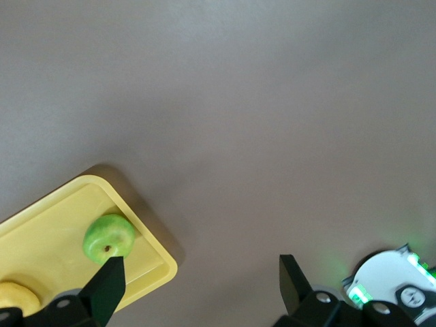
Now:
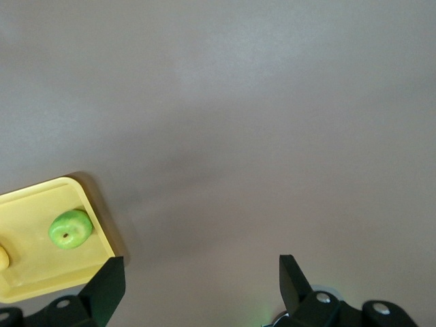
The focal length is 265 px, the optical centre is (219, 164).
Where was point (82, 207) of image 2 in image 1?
[115, 208]
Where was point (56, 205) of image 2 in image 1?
[79, 215]
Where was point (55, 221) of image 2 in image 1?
[87, 234]
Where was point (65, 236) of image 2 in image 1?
[107, 249]
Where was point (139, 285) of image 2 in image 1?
[202, 279]
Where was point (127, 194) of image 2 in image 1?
[165, 177]
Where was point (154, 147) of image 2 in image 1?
[187, 107]
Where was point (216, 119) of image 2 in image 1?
[258, 50]
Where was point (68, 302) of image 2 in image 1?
on the gripper
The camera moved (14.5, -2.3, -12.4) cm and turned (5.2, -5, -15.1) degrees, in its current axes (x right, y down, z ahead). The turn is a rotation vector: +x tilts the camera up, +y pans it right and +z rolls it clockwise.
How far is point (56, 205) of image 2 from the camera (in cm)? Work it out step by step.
Match in image 1: (79, 215)
Lens distortion: small
With the camera's turn undone = (79, 215) rotated by (-5.2, 5, 15.1) degrees = (94, 203)
Parallax in x = 94 - 56 = 38 px
Pixels from centre = 94 - 219 = -125 px
Depth = (focal length · move right - pixels from centre · move ahead) / parallax = (265 · 14.5 - (-125) · (-12.4)) / 38 = (3842.5 - 1550) / 38 = 2292.5 / 38 = 60.3 cm
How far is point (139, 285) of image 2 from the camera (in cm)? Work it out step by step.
Match in image 1: (202, 279)
Lens distortion: small
With the camera's turn undone = (202, 279) rotated by (-5.2, 5, 15.1) degrees = (191, 302)
Parallax in x = 191 - 139 = 52 px
Pixels from centre = 191 - 219 = -28 px
Depth = (focal length · move right - pixels from centre · move ahead) / parallax = (265 · 14.5 - (-28) · (-12.4)) / 52 = (3842.5 - 347.2) / 52 = 3495.3 / 52 = 67.2 cm
